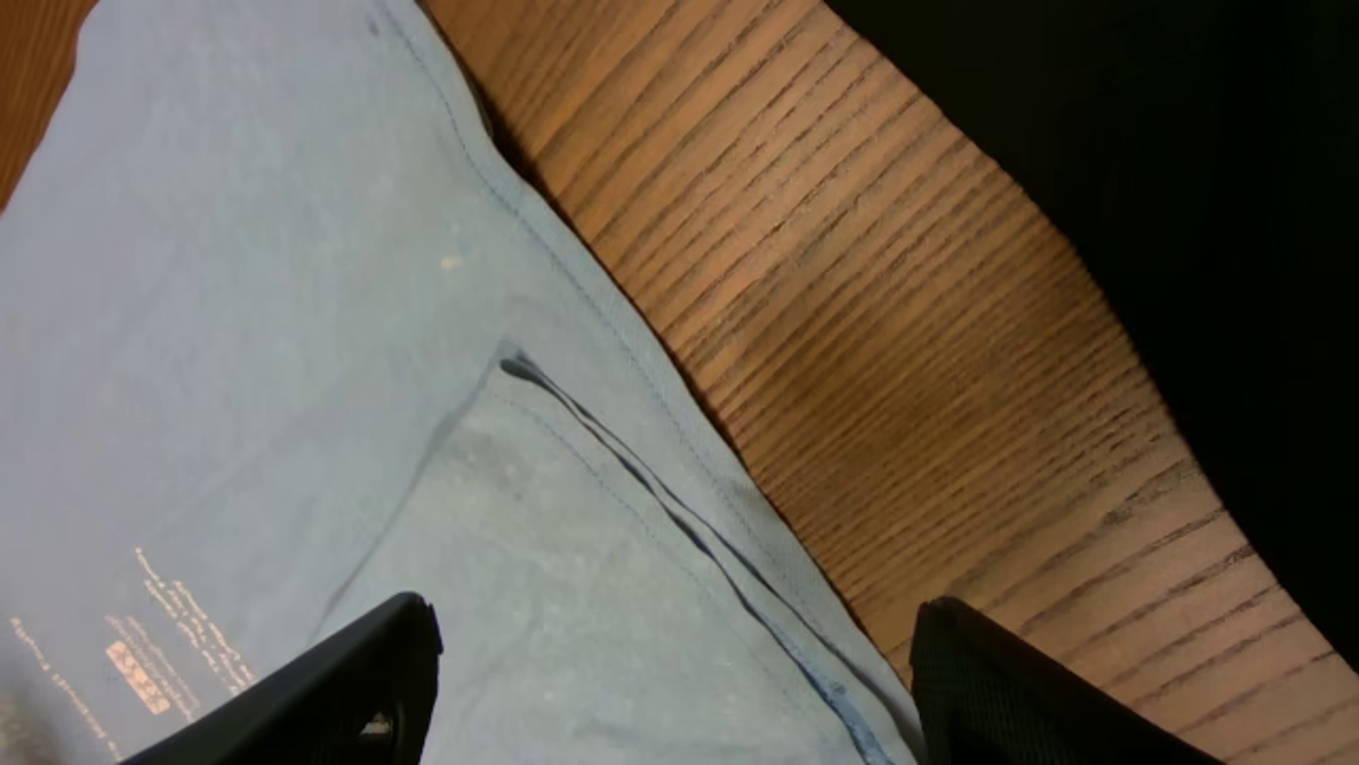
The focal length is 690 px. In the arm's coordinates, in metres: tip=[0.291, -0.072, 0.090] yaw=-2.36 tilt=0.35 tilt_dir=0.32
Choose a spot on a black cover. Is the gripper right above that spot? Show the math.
Black cover: pixel (1162, 113)
Where the gripper would land: (791, 416)
Offset right in the image ≈ 0.073 m
Offset up in the image ≈ 0.075 m
Image right, in the arm's axes = (cos(yaw), sin(yaw)) = (cos(-2.36), sin(-2.36)) = (-0.710, -0.704)
Image up, in the arm's axes = (-sin(yaw), cos(yaw)) = (0.704, -0.710)
Move = offset right * image right + offset up * image up = 0.073 * (-0.710, -0.704) + 0.075 * (0.704, -0.710) = (0.001, -0.105) m
Goal = tip + move = (0.291, -0.072) + (0.001, -0.105) = (0.292, -0.177) m
Length of the move = sqrt(0.001^2 + (-0.105)^2) = 0.105 m
Lined up (within 0.02 m)? 0.105 >= 0.02, so no
